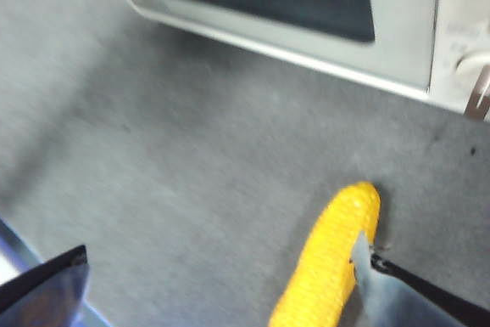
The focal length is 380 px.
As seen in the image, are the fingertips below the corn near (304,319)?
No
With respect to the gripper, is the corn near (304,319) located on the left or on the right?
Right
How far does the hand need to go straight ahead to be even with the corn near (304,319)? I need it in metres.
0.072 m
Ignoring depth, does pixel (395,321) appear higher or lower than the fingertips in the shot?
Lower
